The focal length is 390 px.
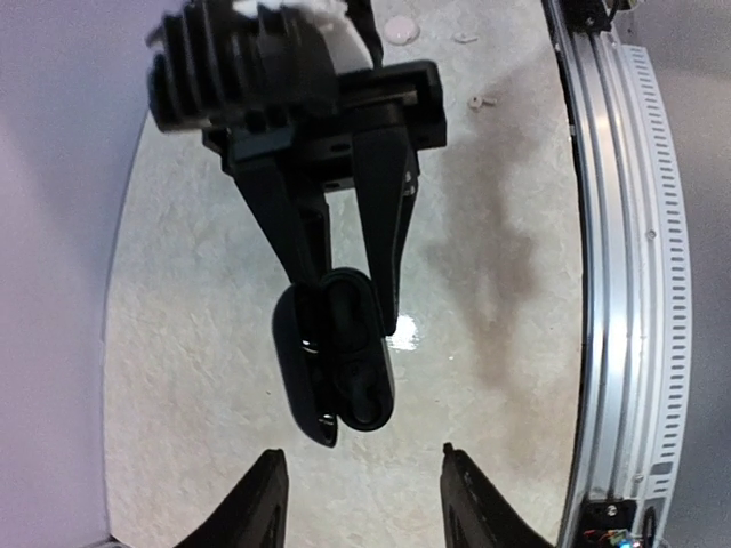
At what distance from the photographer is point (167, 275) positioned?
53.8 cm

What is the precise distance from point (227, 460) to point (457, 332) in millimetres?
344

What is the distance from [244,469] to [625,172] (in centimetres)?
60.1

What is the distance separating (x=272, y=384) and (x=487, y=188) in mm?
347

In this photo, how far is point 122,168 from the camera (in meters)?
0.61

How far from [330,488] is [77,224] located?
563 millimetres

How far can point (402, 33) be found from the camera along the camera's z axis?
48.6cm

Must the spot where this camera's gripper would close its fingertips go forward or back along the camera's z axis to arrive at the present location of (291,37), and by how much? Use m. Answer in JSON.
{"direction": "back", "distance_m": 0.024}

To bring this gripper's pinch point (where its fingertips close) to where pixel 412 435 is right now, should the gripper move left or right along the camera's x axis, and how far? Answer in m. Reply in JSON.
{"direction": "right", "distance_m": 0.055}

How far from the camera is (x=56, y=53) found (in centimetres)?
43.3

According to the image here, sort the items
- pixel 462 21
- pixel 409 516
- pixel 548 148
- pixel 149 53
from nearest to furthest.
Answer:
pixel 409 516 → pixel 548 148 → pixel 462 21 → pixel 149 53

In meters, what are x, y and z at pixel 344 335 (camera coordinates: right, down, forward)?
(-0.007, 0.025, 0.144)

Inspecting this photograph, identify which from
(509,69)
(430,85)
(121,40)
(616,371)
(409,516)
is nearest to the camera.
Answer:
(430,85)

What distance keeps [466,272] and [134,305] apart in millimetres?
503

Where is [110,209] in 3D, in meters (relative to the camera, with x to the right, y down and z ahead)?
(-0.452, -0.107, 0.593)

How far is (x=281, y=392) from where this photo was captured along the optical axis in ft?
1.49

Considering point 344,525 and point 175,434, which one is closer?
point 344,525

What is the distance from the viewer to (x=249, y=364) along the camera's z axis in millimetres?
472

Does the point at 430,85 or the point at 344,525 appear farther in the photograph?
the point at 344,525

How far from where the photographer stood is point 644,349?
0.34 meters

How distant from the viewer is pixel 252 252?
498 mm

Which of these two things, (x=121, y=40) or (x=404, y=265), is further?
(x=121, y=40)

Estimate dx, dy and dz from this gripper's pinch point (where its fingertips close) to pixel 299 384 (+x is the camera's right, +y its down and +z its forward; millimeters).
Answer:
(-23, -11, 41)

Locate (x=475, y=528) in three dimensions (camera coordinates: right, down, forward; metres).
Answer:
(0.026, 0.058, 0.072)

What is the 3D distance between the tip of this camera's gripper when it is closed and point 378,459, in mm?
354

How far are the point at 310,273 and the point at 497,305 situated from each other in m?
0.30

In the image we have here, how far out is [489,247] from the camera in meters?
0.41
